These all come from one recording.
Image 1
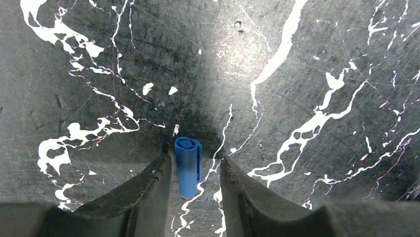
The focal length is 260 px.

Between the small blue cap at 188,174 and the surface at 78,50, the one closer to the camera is the surface at 78,50.
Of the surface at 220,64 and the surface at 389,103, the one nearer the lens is the surface at 220,64.
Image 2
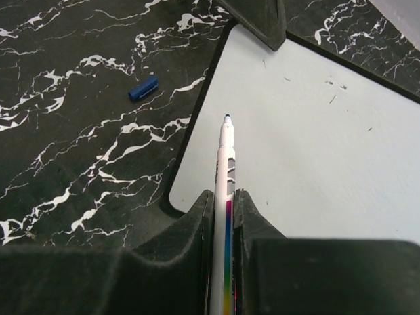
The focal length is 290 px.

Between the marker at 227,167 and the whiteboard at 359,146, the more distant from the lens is the whiteboard.
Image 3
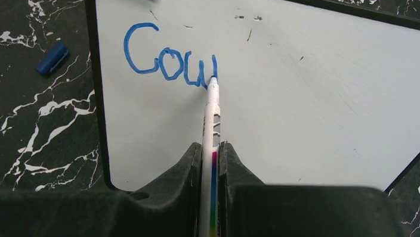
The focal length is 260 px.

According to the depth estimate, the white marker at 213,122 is 5.9 inches from the camera.
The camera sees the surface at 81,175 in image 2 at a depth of 13.5 inches.
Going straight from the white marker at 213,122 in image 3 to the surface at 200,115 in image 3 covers 2.3 inches.
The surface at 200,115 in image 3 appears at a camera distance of 8.2 inches.
